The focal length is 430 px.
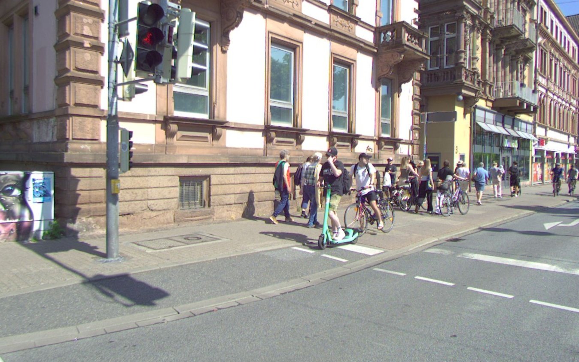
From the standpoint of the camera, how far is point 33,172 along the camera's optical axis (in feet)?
27.9

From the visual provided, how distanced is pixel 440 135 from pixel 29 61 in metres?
19.7

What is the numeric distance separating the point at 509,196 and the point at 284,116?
14631 mm

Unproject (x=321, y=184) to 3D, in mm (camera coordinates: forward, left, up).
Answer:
(8064, -569, -64)

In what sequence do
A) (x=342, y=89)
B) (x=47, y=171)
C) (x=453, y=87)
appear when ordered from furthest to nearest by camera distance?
(x=453, y=87), (x=342, y=89), (x=47, y=171)

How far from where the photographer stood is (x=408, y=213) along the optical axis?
521 inches

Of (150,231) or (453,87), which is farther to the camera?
(453,87)

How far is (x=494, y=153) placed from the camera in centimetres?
2705

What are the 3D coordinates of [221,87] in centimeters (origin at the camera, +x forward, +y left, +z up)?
(1027, 167, 220)

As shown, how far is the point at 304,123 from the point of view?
13.0 meters

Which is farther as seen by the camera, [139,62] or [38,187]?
[38,187]

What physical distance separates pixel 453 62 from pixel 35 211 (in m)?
22.4

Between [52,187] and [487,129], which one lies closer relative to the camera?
[52,187]

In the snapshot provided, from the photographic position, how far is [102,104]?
7958 millimetres

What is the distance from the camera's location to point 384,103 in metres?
17.8

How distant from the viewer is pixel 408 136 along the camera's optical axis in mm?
18503

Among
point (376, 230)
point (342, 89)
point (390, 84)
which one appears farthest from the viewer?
point (390, 84)

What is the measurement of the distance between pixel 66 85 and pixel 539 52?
38.3 meters

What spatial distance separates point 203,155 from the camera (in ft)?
31.7

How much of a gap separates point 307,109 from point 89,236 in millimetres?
7509

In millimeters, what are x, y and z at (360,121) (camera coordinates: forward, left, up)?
(15418, -2471, 2029)

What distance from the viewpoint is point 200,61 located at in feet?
17.5

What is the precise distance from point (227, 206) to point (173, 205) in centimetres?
163
